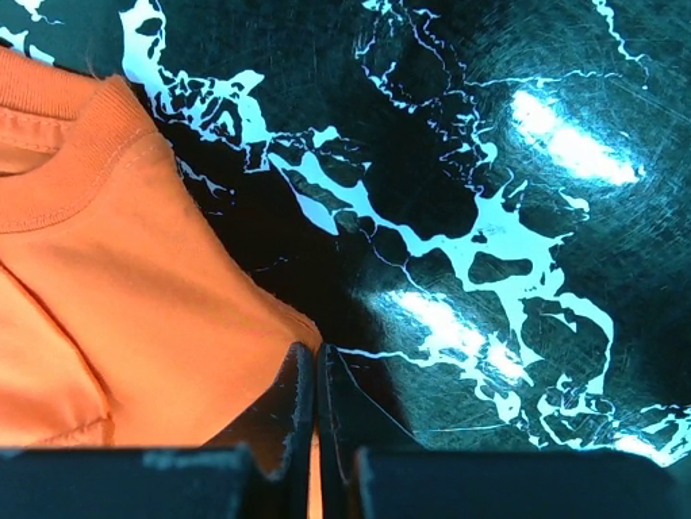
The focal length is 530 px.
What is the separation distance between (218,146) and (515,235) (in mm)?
90

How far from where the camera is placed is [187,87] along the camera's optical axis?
0.498 ft

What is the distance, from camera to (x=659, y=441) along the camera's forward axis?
0.558 feet

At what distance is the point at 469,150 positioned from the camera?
14.5 centimetres

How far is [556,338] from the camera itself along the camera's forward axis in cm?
16.2

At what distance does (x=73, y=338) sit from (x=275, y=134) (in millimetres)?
91

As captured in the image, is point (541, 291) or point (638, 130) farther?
point (541, 291)

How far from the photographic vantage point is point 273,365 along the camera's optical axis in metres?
0.159

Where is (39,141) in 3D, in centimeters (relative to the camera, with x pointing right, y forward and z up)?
(-9.0, 15.4, 3.5)

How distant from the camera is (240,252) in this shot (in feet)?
0.558

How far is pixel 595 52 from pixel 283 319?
0.107 metres

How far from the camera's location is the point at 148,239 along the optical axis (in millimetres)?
153

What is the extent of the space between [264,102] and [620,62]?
9.0cm

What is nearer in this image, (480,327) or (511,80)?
(511,80)

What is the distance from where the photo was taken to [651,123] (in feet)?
0.442

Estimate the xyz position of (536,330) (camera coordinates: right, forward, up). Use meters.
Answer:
(0.058, 0.162, -0.022)

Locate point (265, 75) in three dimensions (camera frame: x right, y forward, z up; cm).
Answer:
(-2.2, 14.7, 5.0)

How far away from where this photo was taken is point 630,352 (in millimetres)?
160

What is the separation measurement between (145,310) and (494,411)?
118mm

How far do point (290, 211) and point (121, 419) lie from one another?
94mm

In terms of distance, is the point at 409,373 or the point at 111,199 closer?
the point at 111,199
